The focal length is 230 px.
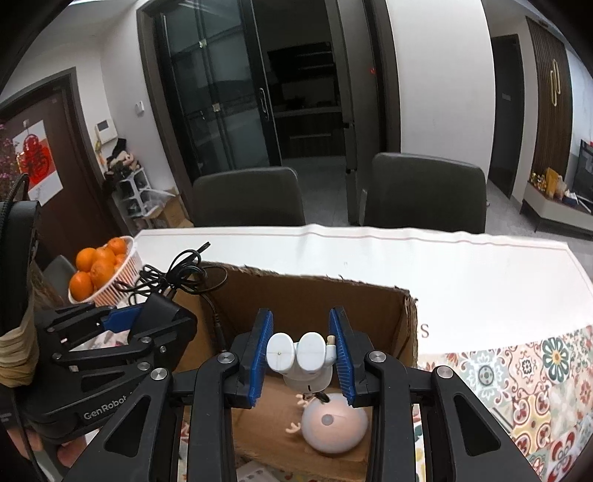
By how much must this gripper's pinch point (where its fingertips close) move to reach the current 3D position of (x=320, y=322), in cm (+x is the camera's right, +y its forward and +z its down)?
(2.1, 10.4, 3.4)

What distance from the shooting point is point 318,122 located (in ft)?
8.979

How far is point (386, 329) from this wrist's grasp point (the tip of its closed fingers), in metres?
0.117

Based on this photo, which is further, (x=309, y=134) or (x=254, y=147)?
(x=309, y=134)

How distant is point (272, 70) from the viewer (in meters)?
2.424

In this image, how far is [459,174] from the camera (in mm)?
507

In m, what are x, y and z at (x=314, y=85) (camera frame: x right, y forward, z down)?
(0.202, 2.498, -2.330)

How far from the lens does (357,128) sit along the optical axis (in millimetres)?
1237

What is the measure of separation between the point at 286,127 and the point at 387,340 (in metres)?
3.257

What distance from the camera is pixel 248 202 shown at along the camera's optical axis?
604mm

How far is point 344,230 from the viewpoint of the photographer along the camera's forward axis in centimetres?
50.0

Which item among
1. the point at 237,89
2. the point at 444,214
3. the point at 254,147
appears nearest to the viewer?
the point at 444,214

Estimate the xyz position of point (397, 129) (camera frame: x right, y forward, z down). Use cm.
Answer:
(50.4, 98.2, -65.2)

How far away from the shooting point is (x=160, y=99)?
1.097 meters

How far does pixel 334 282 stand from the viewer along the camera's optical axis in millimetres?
187

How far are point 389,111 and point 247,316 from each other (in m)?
1.169

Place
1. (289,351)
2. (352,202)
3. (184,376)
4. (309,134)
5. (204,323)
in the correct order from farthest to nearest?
(309,134) > (352,202) > (204,323) > (289,351) > (184,376)

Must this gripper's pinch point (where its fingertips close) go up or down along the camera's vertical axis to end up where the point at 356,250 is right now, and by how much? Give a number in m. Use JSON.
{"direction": "up", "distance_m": 0.046}

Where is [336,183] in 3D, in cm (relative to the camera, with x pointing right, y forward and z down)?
(39.1, 233.8, -76.5)

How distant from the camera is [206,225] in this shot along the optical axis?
66.2 cm

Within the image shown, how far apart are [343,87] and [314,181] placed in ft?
4.618

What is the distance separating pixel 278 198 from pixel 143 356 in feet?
1.713

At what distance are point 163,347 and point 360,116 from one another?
146.4 centimetres

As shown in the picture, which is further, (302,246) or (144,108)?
(144,108)

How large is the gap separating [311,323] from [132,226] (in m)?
2.026

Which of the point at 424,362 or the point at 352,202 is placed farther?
the point at 352,202

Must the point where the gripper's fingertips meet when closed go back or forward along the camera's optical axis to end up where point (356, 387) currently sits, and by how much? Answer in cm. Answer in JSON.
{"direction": "back", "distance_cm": 6.2}
